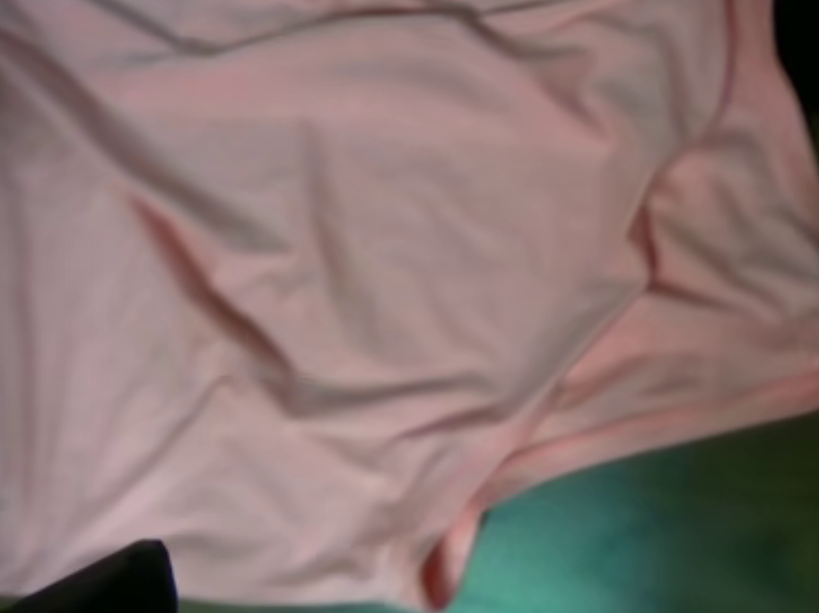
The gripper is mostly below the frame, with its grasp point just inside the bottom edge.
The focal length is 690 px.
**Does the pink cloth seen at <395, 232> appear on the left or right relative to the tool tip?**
left

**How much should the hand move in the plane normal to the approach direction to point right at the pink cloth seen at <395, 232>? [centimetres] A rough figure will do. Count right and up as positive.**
[-7, -4]

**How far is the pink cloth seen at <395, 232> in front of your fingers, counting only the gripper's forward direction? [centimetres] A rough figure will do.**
34

